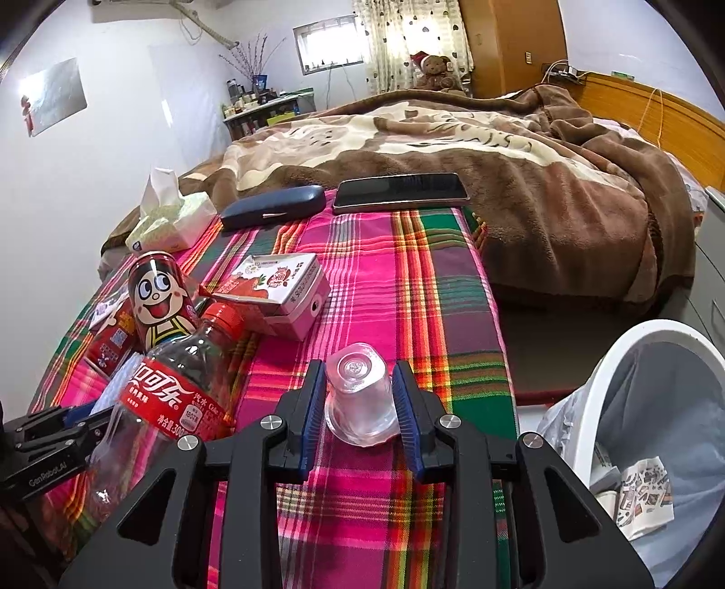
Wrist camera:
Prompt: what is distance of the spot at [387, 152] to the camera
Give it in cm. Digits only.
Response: 55.4

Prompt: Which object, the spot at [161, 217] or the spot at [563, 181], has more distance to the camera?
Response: spot at [563, 181]

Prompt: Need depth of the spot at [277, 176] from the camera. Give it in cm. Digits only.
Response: 53.0

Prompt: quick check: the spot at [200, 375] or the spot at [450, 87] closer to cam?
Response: spot at [200, 375]

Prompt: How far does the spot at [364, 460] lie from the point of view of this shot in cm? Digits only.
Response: 12.2

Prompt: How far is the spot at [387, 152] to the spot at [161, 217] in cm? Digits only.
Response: 47.1

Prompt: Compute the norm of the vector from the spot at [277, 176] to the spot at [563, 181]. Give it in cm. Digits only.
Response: 59.0

